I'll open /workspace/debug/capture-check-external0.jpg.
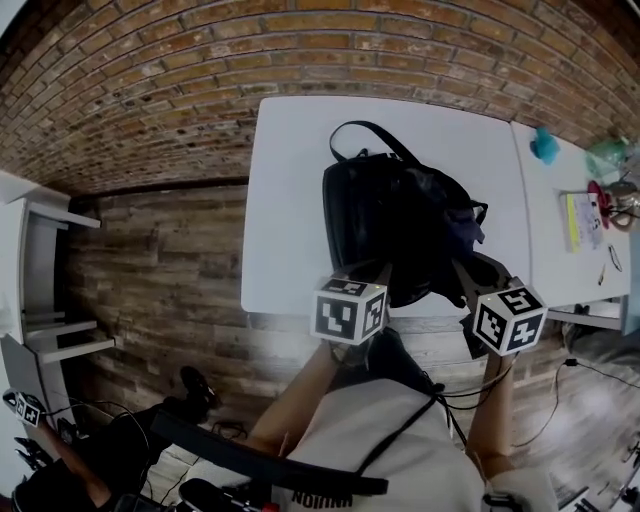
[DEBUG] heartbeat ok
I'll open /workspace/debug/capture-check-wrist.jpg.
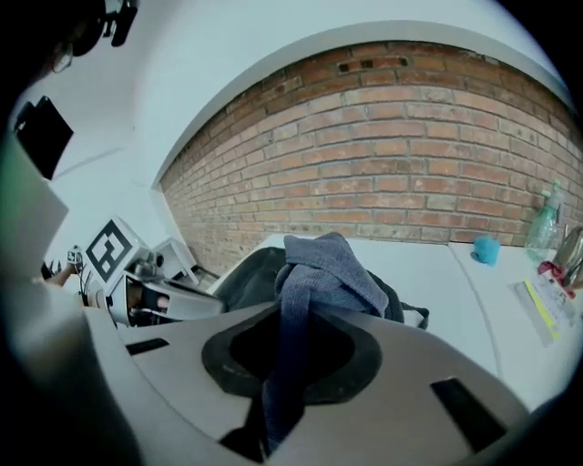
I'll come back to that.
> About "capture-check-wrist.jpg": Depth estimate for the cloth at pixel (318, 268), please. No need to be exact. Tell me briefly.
Roughly 0.11 metres.
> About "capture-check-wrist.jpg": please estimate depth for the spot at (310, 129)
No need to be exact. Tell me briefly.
Estimated at 0.42 metres.
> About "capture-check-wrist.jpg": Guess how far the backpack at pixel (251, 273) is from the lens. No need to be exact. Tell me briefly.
That's 0.29 metres.
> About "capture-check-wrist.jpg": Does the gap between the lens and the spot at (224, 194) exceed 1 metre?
no
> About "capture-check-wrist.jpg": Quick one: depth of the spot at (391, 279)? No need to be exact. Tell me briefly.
It's 0.33 metres away.
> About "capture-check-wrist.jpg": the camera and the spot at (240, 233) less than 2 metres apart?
yes
